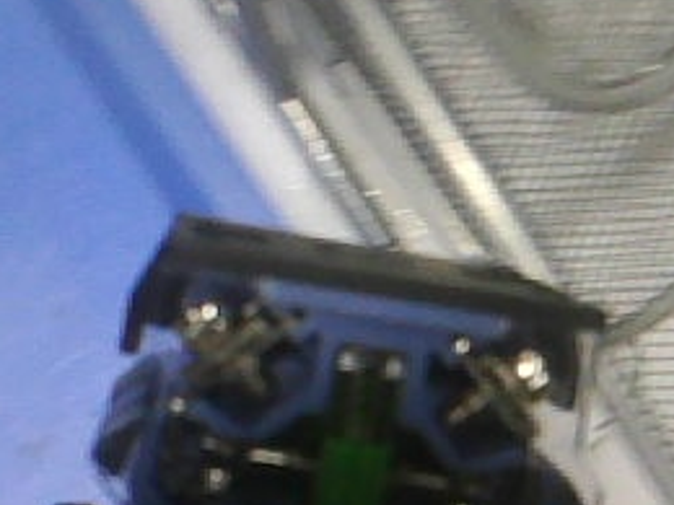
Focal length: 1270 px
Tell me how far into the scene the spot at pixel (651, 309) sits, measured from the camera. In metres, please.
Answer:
Roughly 0.372 m from the viewpoint.
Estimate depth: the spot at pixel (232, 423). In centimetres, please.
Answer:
Looks like 10.5 cm.
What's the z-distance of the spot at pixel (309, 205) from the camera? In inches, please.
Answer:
14.7 in.
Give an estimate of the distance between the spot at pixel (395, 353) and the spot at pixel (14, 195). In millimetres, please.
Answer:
Estimated: 290 mm.
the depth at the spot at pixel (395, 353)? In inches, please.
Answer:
4.2 in or so.
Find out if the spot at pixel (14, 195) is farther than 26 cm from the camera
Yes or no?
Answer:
yes
